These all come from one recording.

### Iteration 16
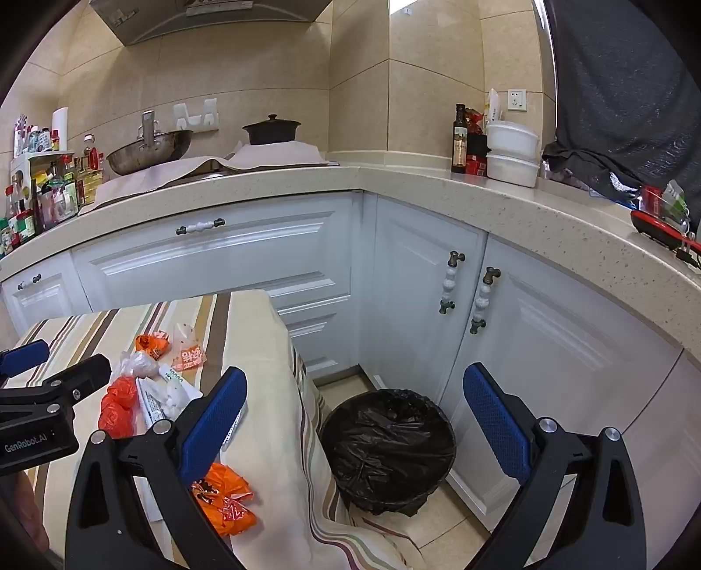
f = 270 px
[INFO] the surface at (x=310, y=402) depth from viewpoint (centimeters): 43.5
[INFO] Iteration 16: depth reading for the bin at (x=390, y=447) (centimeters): 52.4

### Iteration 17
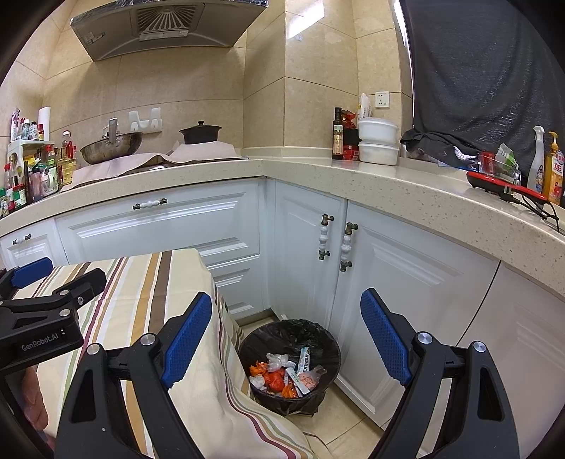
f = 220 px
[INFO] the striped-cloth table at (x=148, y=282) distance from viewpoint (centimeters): 40.4
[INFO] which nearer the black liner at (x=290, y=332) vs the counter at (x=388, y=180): counter
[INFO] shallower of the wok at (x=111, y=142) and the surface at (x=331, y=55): wok at (x=111, y=142)
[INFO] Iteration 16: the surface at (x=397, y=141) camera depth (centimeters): 71.9
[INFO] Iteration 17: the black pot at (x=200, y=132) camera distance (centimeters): 81.4
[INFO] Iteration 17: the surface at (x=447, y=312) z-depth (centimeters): 28.2
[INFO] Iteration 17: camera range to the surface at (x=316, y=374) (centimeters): 48.6
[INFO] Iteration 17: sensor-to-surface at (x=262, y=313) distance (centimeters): 103.1
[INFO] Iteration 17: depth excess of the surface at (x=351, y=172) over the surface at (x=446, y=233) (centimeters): 14.2
